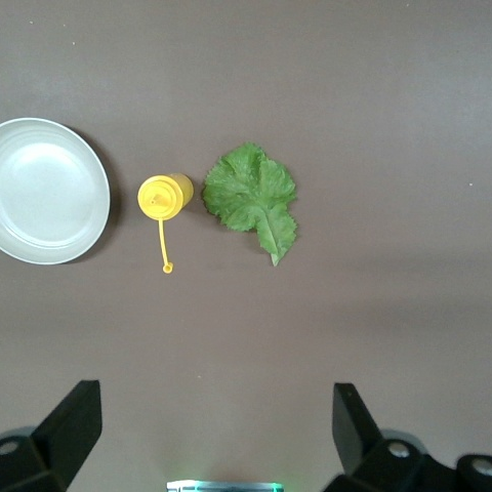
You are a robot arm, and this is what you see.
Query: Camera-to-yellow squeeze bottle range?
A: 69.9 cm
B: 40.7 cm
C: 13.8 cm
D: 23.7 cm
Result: B: 40.7 cm
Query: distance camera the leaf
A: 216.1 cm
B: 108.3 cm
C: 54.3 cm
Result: C: 54.3 cm
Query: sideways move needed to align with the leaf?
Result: right: 1.9 cm
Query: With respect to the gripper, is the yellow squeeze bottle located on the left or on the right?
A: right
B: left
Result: B: left
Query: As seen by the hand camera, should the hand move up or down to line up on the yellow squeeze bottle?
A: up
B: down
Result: A: up
